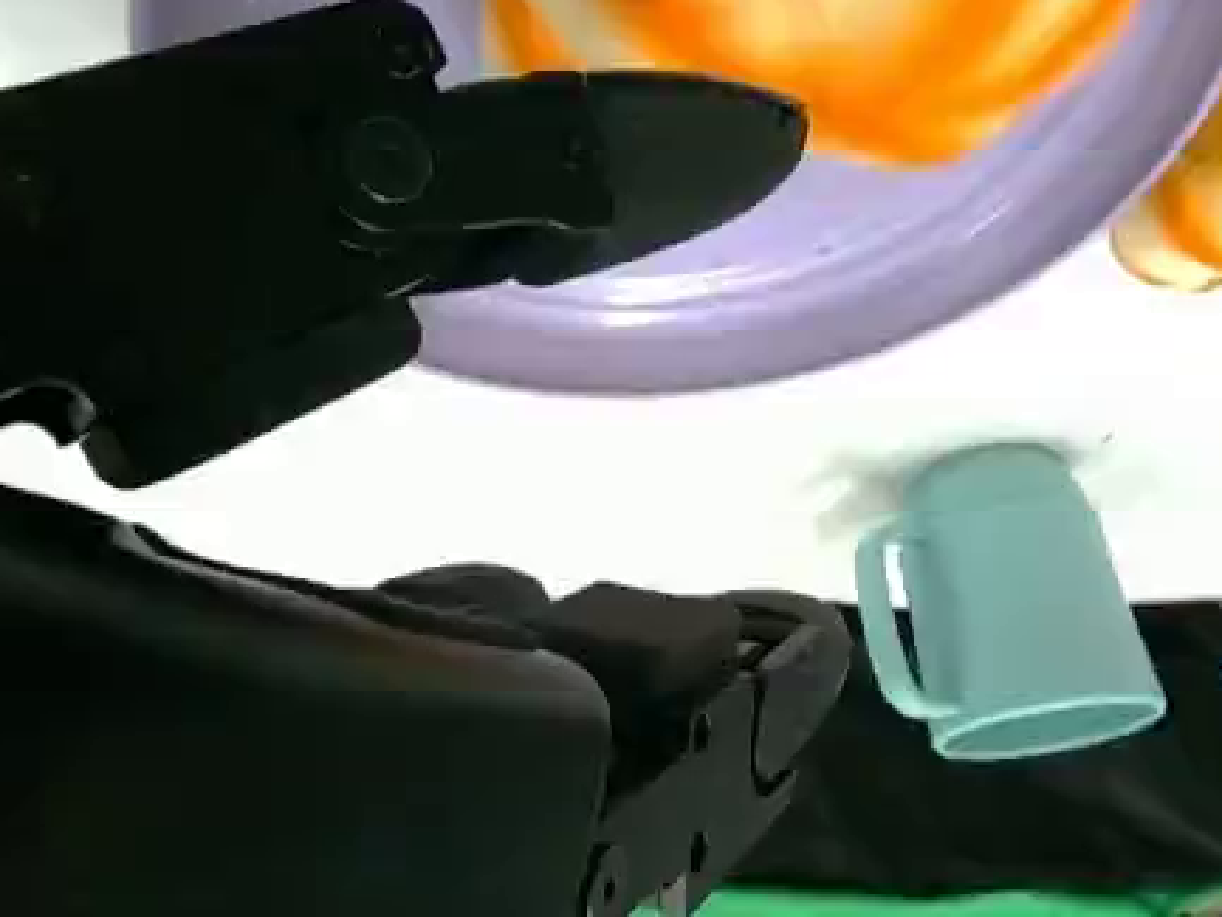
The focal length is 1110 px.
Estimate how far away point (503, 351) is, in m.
0.270
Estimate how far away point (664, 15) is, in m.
0.173
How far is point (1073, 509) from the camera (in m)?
0.391
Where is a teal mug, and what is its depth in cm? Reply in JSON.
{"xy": [1031, 667], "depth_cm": 35.6}
